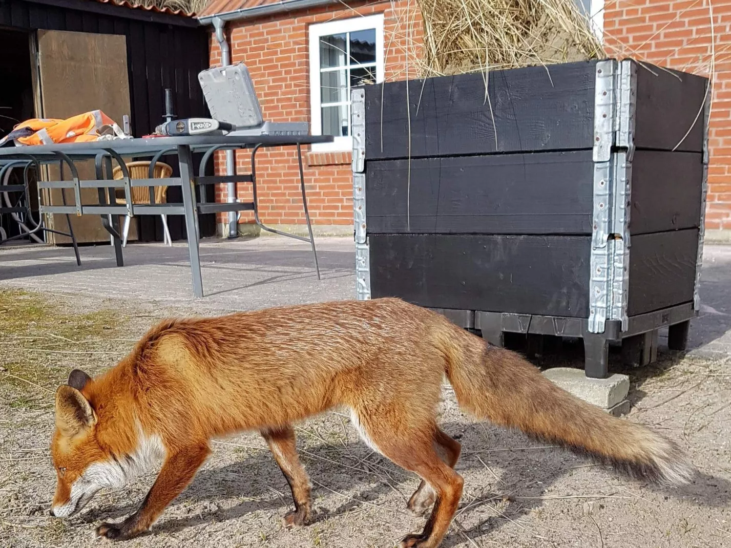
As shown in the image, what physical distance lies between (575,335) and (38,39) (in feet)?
34.4

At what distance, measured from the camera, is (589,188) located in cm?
310

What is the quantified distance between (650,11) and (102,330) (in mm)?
7728

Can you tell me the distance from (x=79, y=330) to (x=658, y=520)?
401 centimetres

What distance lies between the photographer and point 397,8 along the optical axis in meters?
5.19

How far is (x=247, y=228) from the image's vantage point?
41.5 ft

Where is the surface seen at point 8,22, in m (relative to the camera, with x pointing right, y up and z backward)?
(-5.55, 3.91, -10.35)

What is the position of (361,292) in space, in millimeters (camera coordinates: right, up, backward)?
(-21, -107, -3908)

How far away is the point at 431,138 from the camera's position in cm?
352

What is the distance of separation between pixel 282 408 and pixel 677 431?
1841 millimetres

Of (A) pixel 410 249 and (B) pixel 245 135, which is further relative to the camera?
(B) pixel 245 135

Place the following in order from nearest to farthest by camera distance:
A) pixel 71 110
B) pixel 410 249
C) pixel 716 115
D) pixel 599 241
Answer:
pixel 599 241
pixel 410 249
pixel 716 115
pixel 71 110

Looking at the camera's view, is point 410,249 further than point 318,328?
Yes

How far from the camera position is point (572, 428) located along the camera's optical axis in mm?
2081

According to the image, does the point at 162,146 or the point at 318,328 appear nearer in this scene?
the point at 318,328

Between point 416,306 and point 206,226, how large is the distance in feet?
35.7

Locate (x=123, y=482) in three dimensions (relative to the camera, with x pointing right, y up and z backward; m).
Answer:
(-0.79, -0.68, -2.16)

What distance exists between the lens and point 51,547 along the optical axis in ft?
6.84

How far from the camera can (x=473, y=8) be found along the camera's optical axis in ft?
11.5

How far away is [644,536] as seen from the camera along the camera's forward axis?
2081 millimetres

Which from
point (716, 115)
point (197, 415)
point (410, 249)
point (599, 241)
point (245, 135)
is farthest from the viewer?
point (716, 115)

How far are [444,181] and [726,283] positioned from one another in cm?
391

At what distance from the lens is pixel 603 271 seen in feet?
10.2
